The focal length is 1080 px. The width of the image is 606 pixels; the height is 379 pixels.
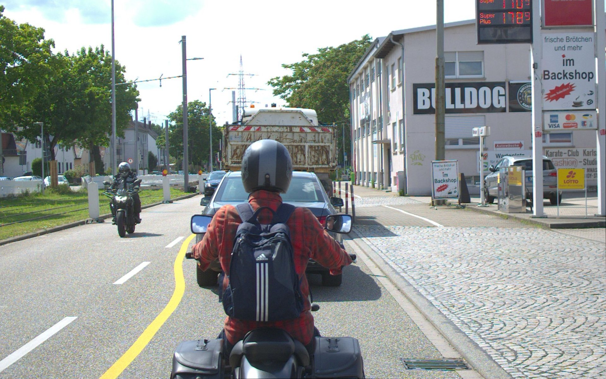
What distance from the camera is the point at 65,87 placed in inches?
2826

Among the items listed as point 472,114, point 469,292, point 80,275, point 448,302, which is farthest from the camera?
point 472,114

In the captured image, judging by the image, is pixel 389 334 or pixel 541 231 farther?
pixel 541 231

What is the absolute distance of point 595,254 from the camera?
16.9 meters

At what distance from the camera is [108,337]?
32.3 ft

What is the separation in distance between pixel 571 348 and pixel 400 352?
1.40m

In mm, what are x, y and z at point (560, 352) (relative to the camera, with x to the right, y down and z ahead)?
(2092, 1332, 8716)

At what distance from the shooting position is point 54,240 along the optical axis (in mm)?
23182

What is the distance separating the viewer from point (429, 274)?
14.9 m

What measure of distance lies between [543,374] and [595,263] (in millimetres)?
8013

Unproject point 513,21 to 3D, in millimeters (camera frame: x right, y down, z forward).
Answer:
(4995, -3846, 25434)

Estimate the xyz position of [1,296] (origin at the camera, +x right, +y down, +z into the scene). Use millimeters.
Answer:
(-3633, 1339, 13132)

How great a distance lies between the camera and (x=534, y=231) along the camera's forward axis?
22.4 meters

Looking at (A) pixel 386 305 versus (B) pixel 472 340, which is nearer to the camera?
(B) pixel 472 340

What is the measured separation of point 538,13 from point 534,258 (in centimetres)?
1043

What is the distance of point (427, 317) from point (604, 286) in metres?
2.78

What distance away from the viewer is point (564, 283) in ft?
43.5

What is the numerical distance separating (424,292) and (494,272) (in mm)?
2350

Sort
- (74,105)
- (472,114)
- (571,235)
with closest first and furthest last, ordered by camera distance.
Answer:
(571,235) < (472,114) < (74,105)

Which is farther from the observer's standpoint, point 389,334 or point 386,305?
point 386,305

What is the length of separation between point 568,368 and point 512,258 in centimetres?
881

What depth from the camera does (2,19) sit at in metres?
59.2

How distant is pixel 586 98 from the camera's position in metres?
25.5
